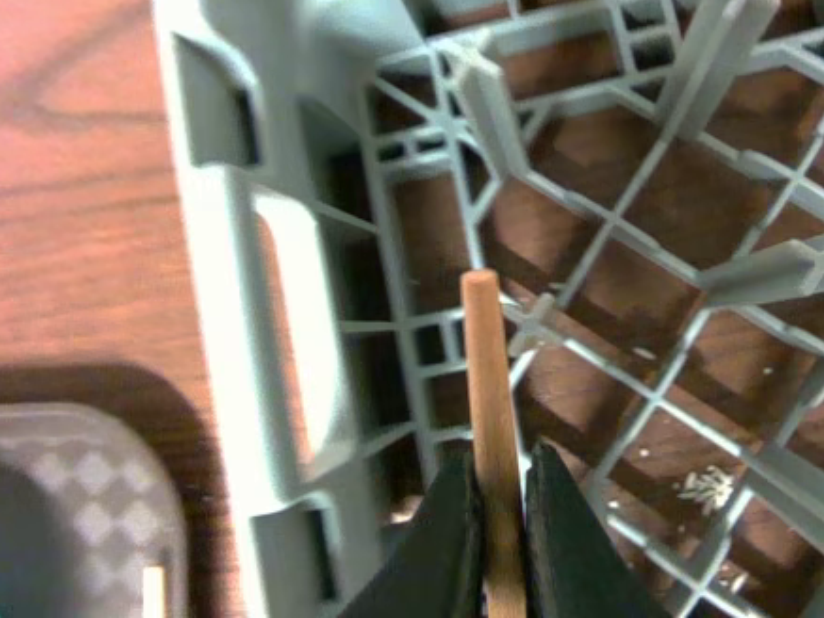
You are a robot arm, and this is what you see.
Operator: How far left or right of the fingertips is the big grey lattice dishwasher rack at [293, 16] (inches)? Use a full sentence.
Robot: In the left-right direction, the big grey lattice dishwasher rack at [293, 16] is displaced from the claw by 2.0 inches left.
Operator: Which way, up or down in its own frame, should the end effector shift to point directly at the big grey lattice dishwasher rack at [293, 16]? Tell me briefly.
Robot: The gripper should go up.
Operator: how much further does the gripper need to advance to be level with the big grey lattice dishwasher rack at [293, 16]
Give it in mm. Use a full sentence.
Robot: The axial distance from the jaws to the big grey lattice dishwasher rack at [293, 16] is 100 millimetres.
